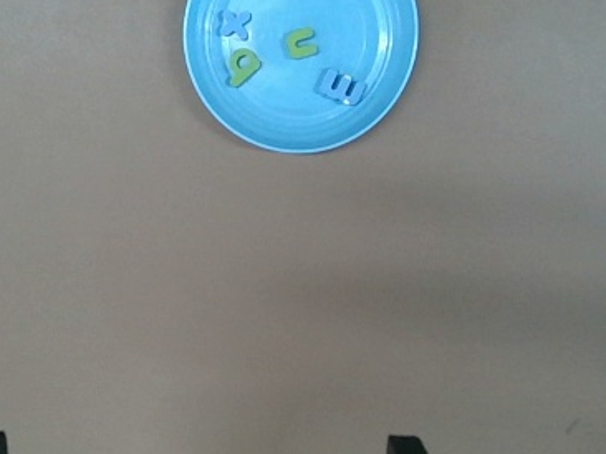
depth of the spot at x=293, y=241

~61.1 centimetres

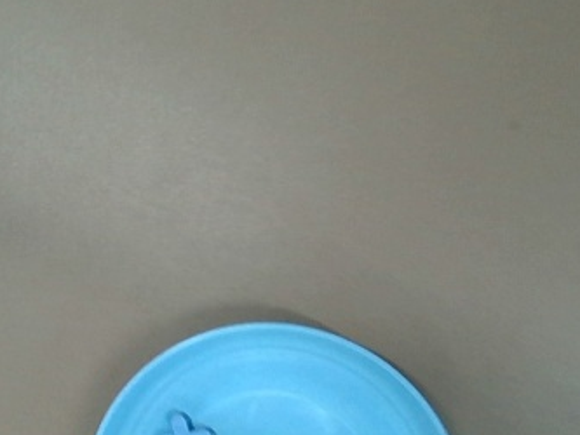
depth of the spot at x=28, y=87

~38.4 centimetres

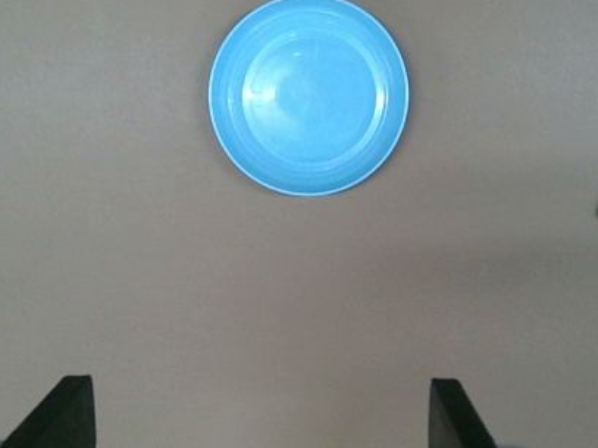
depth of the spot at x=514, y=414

~64.1 centimetres

